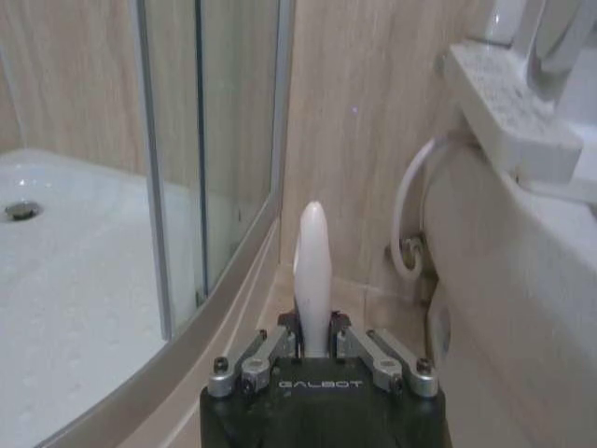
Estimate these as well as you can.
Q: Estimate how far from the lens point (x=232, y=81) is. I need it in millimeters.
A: 514 millimeters.
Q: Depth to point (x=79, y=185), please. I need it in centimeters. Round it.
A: 72 centimeters.
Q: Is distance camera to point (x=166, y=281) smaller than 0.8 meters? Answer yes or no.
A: Yes.
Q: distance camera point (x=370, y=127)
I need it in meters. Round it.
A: 0.73 meters.
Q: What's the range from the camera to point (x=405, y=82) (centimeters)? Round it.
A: 68 centimeters.
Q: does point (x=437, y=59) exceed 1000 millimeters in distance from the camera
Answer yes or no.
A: No.
